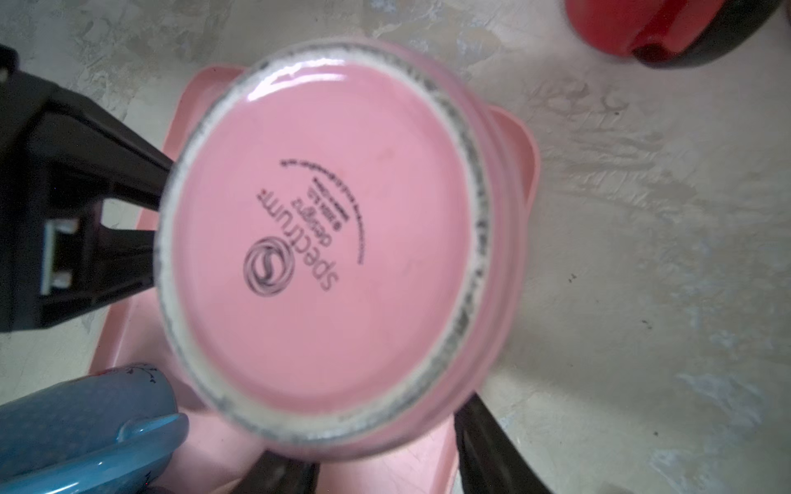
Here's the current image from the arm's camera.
finger alignment to the pink glazed ceramic mug at (x=350, y=191) (centimeters; count right and down as positive) = (-0.9, -6.8)
the pink tray at (x=221, y=450) sideways correction (centimeters; use signs: + is right) = -11.3
the pink tray at (x=221, y=450) depth (from camera) (centimeters) = 18.7
tool-frame up/down offset to the pink tray at (x=221, y=450) (centimeters; use signs: + is down) = 11.3
